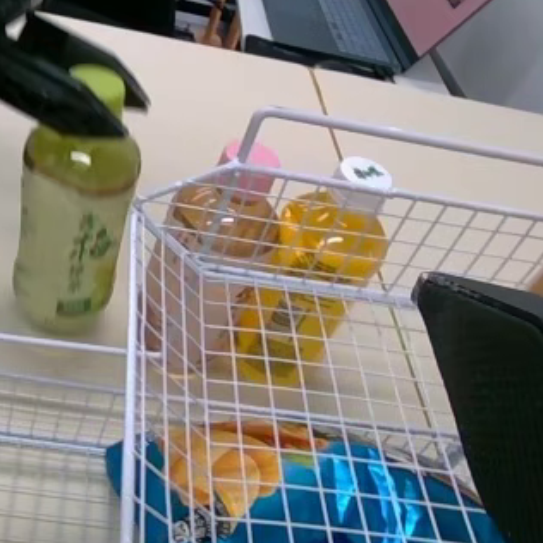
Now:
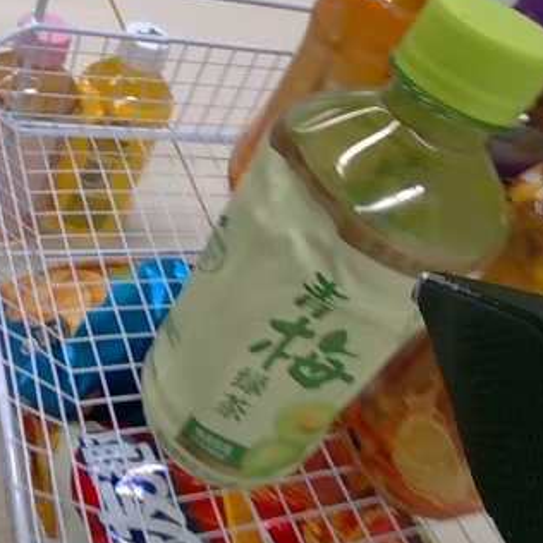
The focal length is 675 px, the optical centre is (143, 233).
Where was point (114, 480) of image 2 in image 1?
out of view
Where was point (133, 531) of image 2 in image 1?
out of view
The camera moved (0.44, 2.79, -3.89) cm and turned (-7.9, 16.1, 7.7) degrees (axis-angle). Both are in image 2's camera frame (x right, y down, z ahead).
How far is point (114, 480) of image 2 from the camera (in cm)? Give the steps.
Same point in image 1: out of view, so can't triangulate
Depth ≈ 27.1 cm
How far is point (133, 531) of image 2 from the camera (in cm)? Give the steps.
Same point in image 1: out of view, so can't triangulate
Depth ≈ 25.6 cm
